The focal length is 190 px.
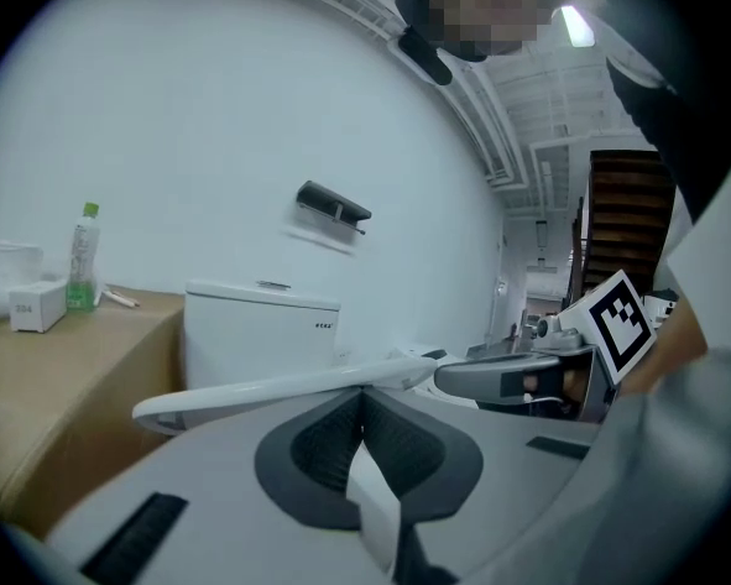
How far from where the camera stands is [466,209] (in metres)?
1.56

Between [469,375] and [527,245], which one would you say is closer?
[469,375]

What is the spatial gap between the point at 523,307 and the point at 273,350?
20.900ft

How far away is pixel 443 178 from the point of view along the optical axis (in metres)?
1.26

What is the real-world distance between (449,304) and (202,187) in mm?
1603

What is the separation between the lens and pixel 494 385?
119mm

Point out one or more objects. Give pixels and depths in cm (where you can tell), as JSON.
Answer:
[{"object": "green-capped bottle", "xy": [84, 255]}, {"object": "white cistern", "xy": [262, 337], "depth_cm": 36.4}]

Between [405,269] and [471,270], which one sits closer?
[405,269]

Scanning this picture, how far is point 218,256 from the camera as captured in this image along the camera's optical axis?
47.9cm

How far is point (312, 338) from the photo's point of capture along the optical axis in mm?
438

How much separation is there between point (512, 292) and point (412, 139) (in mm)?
3799

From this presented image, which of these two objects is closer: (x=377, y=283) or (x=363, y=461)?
(x=363, y=461)

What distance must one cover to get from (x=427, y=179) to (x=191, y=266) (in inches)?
52.79

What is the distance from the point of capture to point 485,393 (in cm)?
12.3

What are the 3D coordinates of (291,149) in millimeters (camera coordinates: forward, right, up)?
(573, -274, 540)

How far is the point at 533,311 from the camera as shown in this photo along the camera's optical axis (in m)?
4.54

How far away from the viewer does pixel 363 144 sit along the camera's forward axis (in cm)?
77.1

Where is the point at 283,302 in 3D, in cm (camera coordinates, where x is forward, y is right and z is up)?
(39.0, -17.9, -2.2)
